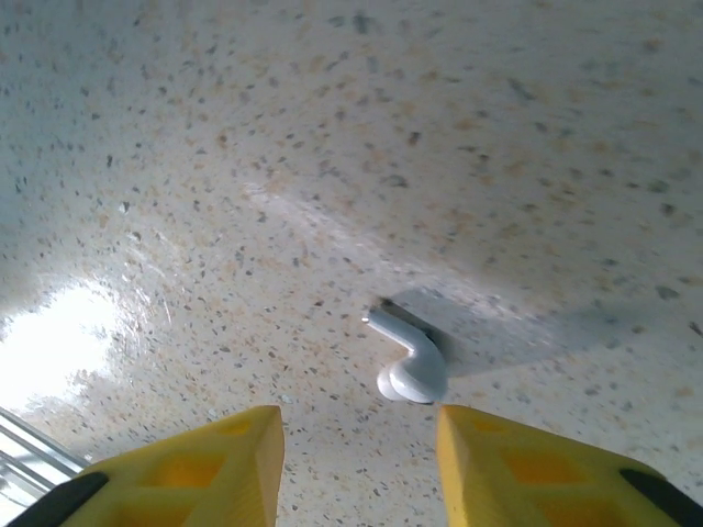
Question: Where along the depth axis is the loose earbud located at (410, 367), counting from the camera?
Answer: Roughly 127 millimeters.

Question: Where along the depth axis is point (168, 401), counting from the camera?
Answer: Roughly 190 millimeters.

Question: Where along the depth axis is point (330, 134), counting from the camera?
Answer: Roughly 115 millimeters.

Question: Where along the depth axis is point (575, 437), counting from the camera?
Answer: Roughly 128 millimeters.

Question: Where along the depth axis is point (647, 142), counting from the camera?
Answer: Roughly 92 millimeters.

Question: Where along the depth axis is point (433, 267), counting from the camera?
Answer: Roughly 121 millimeters.

